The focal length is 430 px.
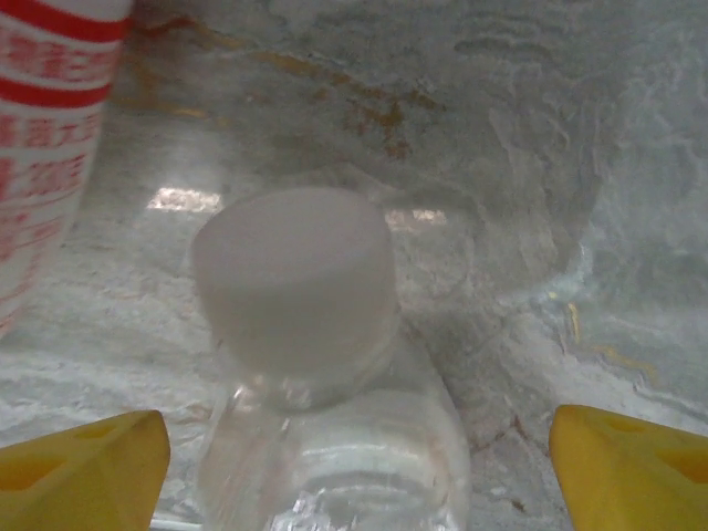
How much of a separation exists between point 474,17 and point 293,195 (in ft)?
0.164

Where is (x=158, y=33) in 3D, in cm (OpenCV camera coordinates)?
(-3.8, -4.5, 8.3)

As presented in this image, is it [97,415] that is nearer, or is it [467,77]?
[467,77]

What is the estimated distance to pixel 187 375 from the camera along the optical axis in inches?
5.48

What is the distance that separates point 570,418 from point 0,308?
112mm

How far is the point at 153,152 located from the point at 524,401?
0.123 meters

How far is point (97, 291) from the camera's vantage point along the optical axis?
0.123 m

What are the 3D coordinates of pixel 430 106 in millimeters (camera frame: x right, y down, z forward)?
(15, -32, 86)

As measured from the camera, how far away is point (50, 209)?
7.2cm

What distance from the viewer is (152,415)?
88mm

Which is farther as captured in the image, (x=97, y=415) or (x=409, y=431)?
(x=97, y=415)

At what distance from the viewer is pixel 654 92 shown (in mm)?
80

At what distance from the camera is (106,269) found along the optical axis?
0.118 metres

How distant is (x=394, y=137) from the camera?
90 millimetres

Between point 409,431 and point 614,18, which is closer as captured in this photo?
point 614,18

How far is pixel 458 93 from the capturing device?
0.084m

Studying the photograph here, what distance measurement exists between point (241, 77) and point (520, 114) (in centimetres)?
5.6

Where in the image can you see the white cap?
[293, 278]
